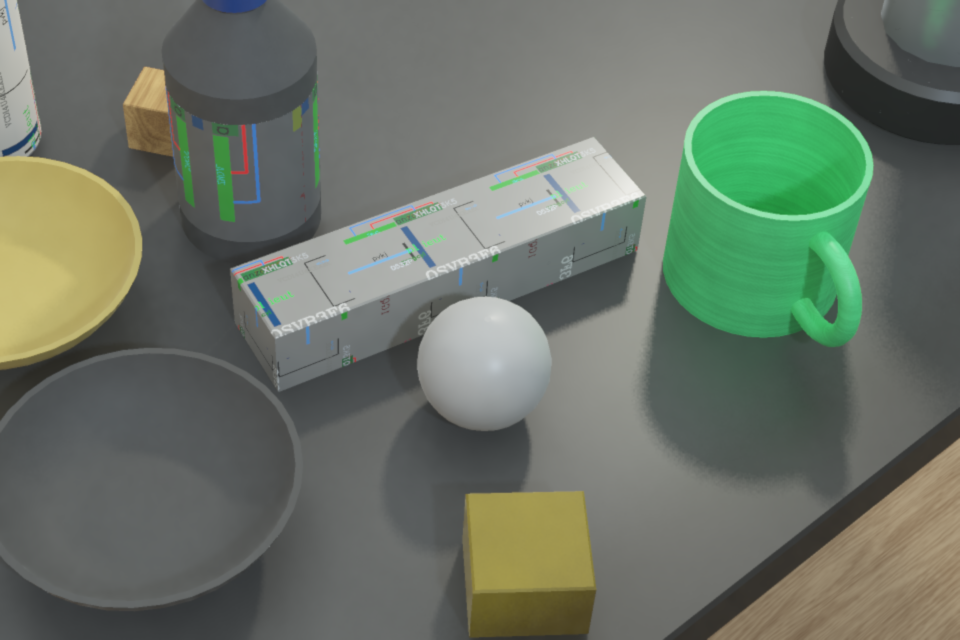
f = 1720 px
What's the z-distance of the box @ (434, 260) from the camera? The range from the camera to the box @ (434, 260) is 756 mm.
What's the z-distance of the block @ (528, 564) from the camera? The range from the camera to the block @ (528, 564) is 657 mm.
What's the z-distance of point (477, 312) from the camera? The range from the camera to point (477, 312) is 711 mm.
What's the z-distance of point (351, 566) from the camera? The range from the camera to point (351, 566) is 693 mm.
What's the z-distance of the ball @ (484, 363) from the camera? The range from the camera to the ball @ (484, 363) is 701 mm.
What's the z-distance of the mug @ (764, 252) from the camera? The range from the camera to the mug @ (764, 252) is 744 mm.
